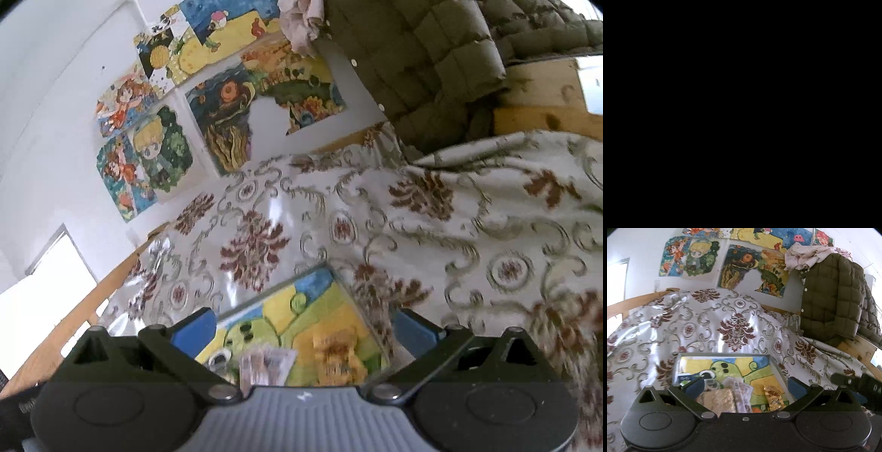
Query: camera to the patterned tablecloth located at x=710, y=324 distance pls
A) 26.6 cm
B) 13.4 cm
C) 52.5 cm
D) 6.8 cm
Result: C
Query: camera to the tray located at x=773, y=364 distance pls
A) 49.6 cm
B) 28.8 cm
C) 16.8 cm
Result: A
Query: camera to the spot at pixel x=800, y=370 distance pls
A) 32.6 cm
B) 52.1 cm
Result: B
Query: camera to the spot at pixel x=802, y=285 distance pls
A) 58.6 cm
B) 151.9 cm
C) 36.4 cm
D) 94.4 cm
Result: D
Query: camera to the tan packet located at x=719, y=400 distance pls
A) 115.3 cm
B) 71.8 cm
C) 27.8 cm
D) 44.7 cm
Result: C
